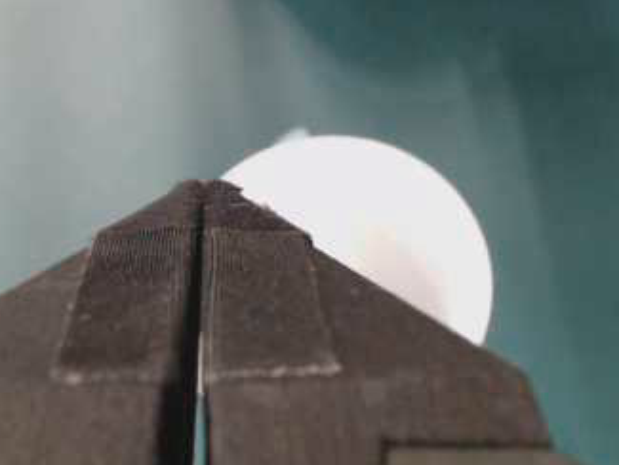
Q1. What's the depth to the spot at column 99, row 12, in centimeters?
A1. Roughly 42.3 cm

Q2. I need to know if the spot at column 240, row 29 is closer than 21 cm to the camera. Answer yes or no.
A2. No

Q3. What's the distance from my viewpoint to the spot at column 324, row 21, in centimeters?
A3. Roughly 41.3 cm

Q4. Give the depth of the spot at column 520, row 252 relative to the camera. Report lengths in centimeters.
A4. Roughly 37.7 cm

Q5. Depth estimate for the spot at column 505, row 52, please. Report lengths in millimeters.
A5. Roughly 402 mm

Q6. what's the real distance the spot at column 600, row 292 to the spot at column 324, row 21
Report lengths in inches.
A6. Roughly 5.0 in

